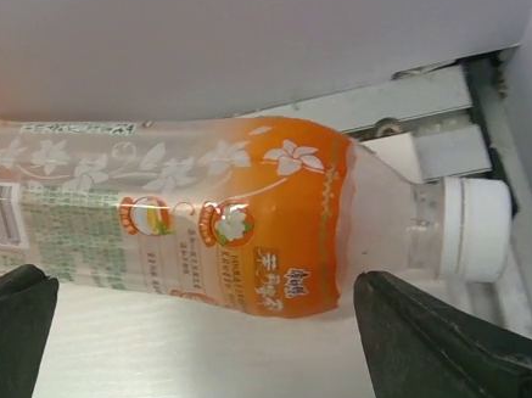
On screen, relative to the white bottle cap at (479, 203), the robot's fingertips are lower.
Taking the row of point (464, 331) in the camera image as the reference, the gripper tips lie above it.
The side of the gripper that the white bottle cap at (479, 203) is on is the right.
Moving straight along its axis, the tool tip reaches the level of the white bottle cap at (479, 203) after 1.3 centimetres.
